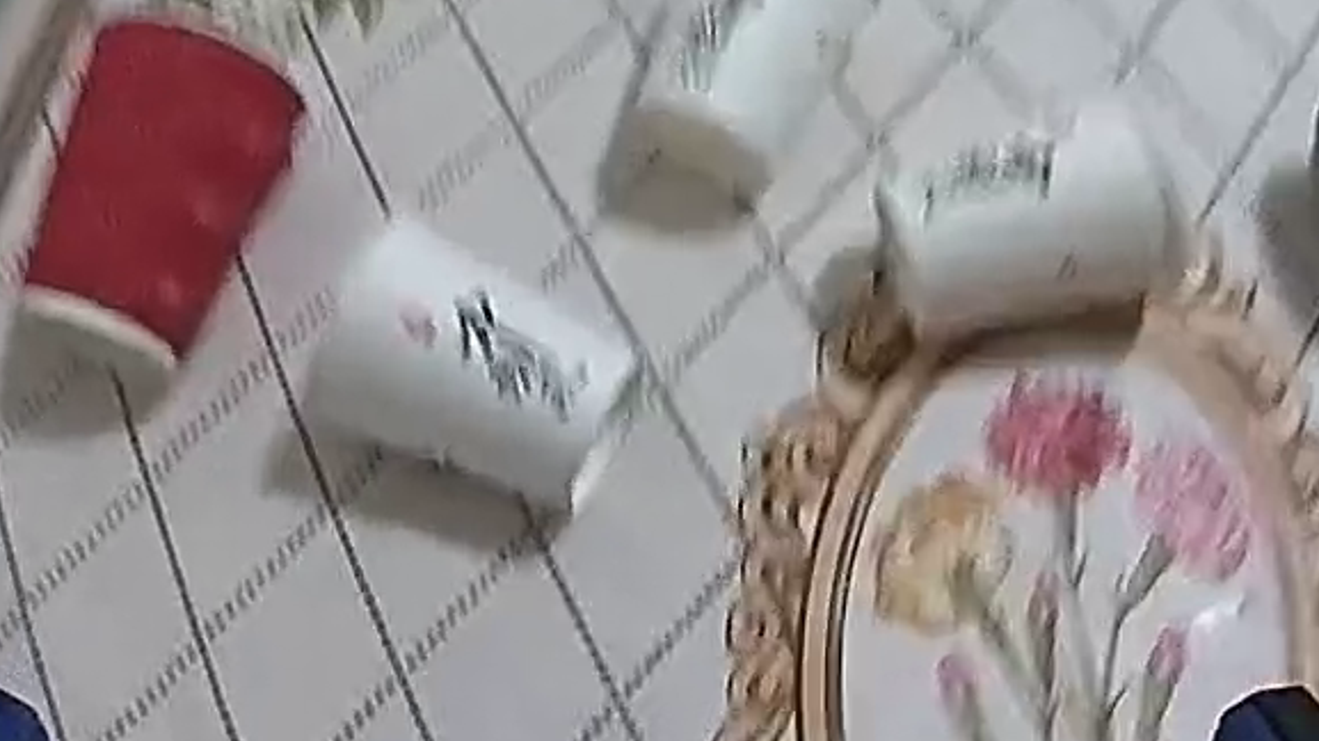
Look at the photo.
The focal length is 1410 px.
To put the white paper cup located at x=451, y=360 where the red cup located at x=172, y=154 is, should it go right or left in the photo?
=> left
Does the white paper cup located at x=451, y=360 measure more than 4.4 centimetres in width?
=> yes
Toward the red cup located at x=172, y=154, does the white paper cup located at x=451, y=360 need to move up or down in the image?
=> up
